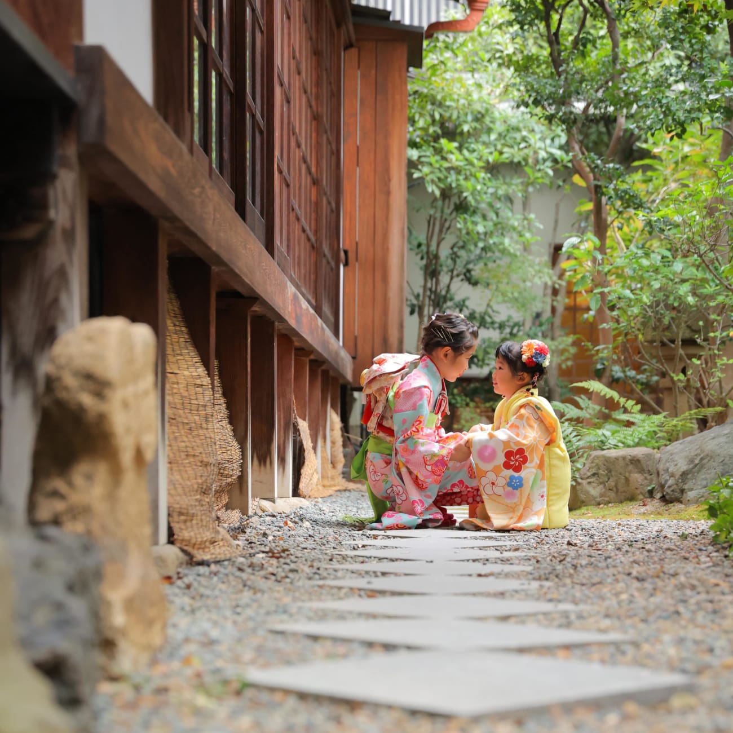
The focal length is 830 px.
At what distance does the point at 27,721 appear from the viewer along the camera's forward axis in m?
1.15

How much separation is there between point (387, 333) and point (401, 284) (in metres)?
0.55

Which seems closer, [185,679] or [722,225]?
[185,679]

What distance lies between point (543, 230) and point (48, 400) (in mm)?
12152

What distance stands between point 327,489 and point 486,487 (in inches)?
109

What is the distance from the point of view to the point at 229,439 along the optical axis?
396 cm

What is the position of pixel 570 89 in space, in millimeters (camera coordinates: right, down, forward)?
(2077, -2819, 8500)

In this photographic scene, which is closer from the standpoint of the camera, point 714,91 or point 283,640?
point 283,640

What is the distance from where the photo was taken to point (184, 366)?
3174mm

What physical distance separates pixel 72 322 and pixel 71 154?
1.28 feet

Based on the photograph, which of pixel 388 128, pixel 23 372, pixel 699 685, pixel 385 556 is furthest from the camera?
pixel 388 128

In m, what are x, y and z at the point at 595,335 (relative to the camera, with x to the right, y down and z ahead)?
(3.60, -0.49, 13.14)

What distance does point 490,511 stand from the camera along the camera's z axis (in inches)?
171

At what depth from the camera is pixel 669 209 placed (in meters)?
6.89

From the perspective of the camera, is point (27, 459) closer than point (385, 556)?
Yes

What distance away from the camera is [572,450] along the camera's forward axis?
700 centimetres

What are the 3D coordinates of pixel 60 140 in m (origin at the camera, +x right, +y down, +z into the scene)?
(-0.70, -0.52, 1.91)

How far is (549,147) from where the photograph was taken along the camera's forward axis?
37.7ft

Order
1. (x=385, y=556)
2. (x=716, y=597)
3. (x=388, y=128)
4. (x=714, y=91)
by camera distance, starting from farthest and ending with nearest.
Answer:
(x=388, y=128) > (x=714, y=91) > (x=385, y=556) > (x=716, y=597)

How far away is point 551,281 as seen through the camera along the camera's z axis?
12.0m

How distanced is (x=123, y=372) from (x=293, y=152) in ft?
14.9

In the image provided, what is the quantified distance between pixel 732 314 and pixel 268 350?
3680 millimetres

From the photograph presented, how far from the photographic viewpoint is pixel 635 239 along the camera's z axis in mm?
9156
